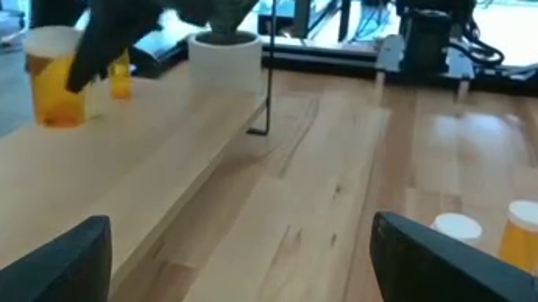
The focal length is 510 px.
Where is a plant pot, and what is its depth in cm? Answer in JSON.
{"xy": [226, 66], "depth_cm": 62.2}
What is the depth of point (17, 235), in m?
0.328
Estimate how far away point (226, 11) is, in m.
0.630
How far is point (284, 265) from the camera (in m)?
0.366
